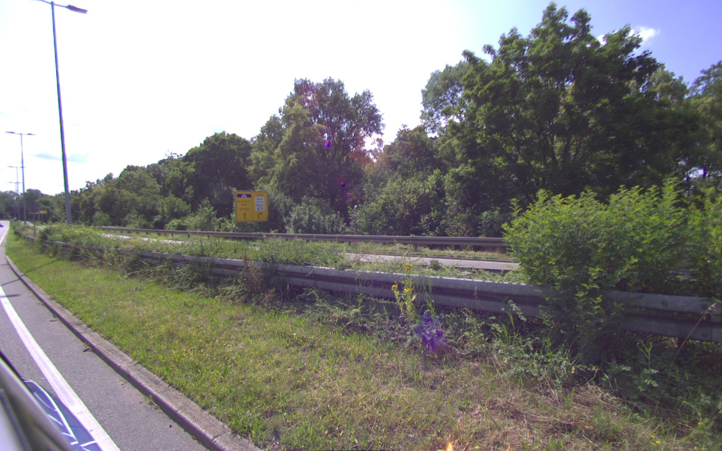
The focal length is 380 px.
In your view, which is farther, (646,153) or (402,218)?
(402,218)

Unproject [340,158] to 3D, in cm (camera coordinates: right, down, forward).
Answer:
(-182, -757, 4457)

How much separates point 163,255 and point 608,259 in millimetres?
8001

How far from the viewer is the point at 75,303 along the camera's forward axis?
6.72 meters

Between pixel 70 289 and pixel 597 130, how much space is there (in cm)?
1634

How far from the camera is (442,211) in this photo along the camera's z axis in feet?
70.0

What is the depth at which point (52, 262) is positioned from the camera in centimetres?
1350

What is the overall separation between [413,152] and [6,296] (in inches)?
1580

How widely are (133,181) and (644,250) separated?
276 ft

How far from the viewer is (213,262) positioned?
6969 mm

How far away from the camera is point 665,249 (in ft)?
8.90

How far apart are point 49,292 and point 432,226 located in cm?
1716

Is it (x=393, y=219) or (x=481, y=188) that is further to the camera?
(x=393, y=219)

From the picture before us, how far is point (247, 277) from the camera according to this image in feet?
20.5

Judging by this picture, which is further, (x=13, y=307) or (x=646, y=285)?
(x=13, y=307)

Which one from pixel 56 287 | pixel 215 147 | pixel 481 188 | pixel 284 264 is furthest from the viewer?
pixel 215 147

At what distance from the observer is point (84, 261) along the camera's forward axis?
39.4 ft

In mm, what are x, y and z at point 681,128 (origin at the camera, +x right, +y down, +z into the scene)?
(11401, -3268, 13124)

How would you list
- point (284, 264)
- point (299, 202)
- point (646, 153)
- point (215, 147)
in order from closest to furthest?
point (284, 264)
point (646, 153)
point (299, 202)
point (215, 147)

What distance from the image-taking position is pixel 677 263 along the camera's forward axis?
265 cm

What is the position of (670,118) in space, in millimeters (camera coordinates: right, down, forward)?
(10542, -3452, 12557)

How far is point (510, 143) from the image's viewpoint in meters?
18.0

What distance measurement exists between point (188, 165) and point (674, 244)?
84.6 meters
